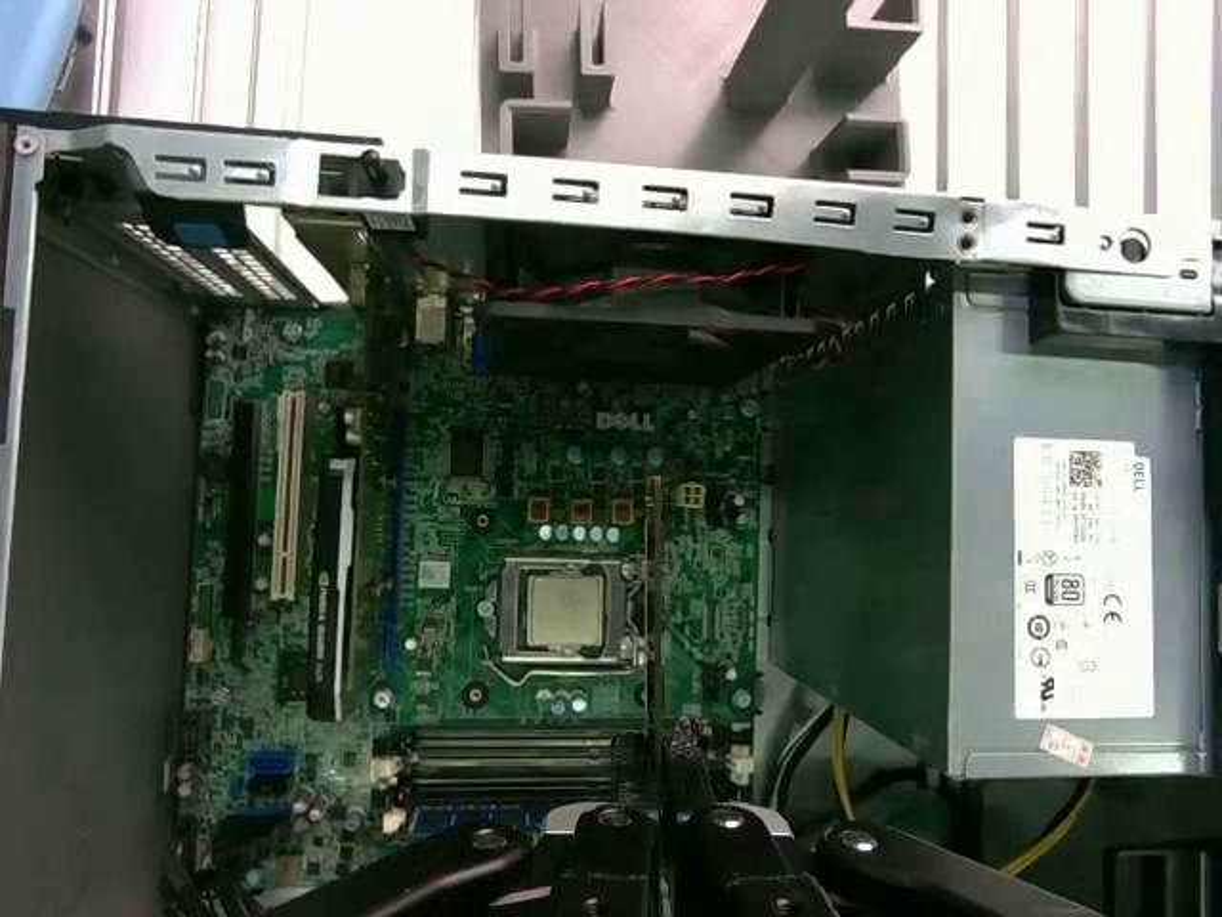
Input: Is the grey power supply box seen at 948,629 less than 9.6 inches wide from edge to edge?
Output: Yes.
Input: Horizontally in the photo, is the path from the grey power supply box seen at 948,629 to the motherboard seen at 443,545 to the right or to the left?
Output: Left.
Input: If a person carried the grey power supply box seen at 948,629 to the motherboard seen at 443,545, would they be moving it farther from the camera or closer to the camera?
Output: Farther.
